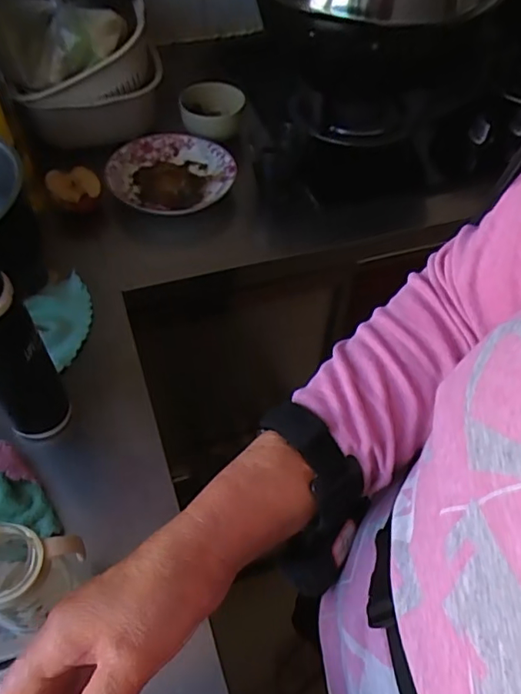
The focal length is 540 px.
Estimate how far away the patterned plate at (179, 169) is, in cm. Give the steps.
Edges: (104, 174), (237, 174)
Actual size ≈ 20.9 cm
Size in pixels = 237 − 104 = 133 px
Distance = focal length × actual size ÷ size in pixels = 540 × 20.9 ÷ 133 = 84.9 cm
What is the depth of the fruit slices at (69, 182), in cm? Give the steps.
Edges: (47, 189), (100, 180)
Actual size ≈ 7.9 cm
Size in pixels = √((100 − 47)² + (189 − 180)²) = 54 px
Distance = focal length × actual size ÷ size in pixels = 540 × 7.9 ÷ 54 = 79.0 cm
